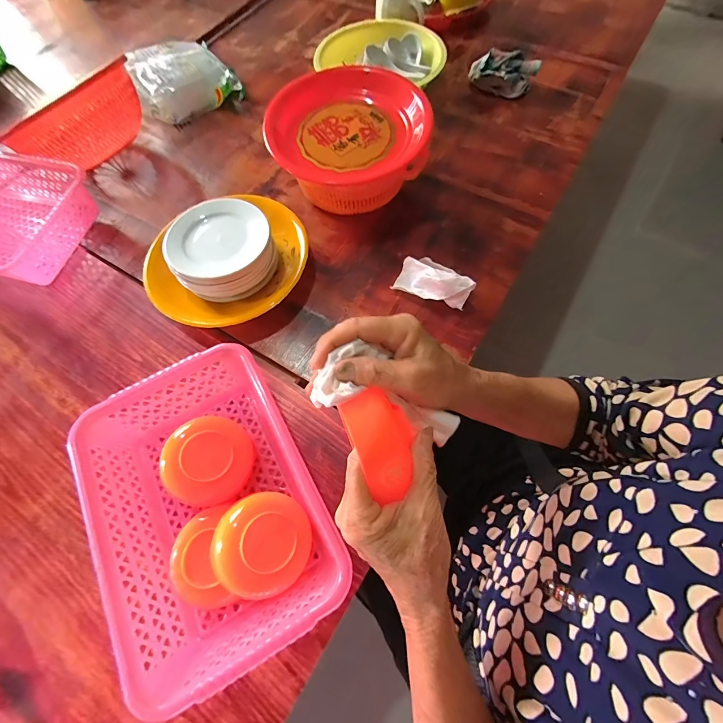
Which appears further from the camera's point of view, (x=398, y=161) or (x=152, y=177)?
(x=152, y=177)

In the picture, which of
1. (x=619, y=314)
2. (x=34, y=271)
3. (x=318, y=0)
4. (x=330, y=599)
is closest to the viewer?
(x=330, y=599)

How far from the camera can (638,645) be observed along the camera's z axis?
0.595 feet

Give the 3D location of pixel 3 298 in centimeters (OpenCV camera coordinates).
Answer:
(-57.8, -10.1, 54.8)

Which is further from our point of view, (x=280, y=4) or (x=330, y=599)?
(x=280, y=4)

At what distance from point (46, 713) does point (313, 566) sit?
0.989 feet

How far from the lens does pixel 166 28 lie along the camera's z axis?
0.839m

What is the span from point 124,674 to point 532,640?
1.110 ft

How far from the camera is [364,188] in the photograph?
0.521 m

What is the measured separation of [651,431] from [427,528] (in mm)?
202

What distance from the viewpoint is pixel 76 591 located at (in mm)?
388

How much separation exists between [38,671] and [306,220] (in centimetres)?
66.4

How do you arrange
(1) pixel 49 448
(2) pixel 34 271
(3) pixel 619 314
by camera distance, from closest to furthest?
1. (1) pixel 49 448
2. (2) pixel 34 271
3. (3) pixel 619 314

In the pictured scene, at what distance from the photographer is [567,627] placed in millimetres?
228

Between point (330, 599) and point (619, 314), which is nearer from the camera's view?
point (330, 599)

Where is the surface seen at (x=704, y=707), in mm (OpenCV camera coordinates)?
(149, 150, 147)

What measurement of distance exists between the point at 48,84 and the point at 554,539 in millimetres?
1405

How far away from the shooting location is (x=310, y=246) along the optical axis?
557mm

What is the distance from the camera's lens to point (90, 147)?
1.859 ft

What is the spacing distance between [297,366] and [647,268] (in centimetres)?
164.0

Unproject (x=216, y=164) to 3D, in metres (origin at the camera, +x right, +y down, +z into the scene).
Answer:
(-0.283, -0.384, 0.664)

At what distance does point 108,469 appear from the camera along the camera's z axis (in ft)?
1.277

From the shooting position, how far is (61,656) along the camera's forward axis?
0.366 m
